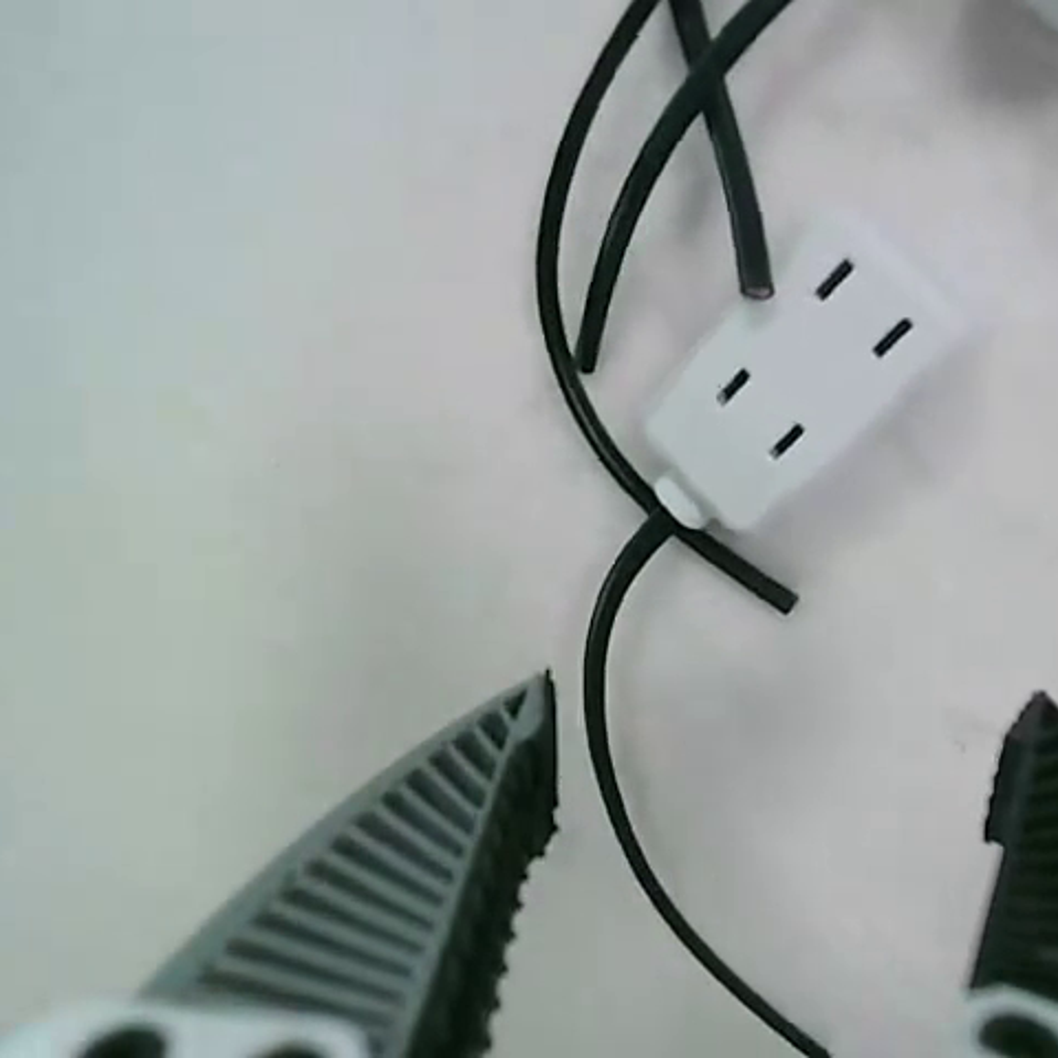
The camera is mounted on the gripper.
Work out how long the white outlet socket is. A rough figure will do.
-> 2 in
Could you tell me whether the white outlet socket would fit into a gap 3 in wide?
A) Yes
B) No
-> A
From this vantage point, how far off is the white outlet socket?
A) 4 in
B) 6 in
-> B
